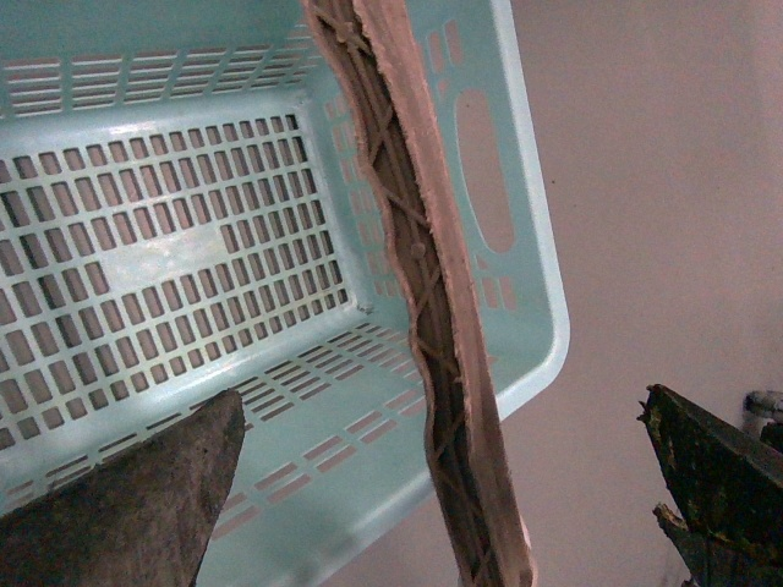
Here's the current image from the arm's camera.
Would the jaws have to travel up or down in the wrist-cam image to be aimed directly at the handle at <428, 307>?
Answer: up
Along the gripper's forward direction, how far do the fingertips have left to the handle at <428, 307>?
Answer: 0.009 metres
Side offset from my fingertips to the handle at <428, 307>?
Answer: 0.002 metres left
